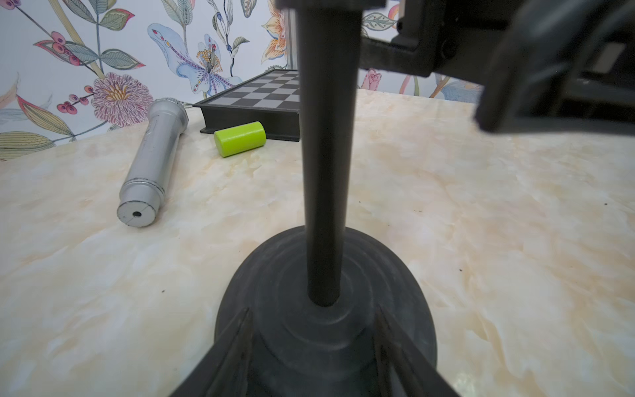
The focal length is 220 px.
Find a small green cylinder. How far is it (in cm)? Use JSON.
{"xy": [245, 137], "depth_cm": 27.4}
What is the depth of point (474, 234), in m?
0.17
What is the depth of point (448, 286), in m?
0.14
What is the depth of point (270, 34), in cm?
61.4
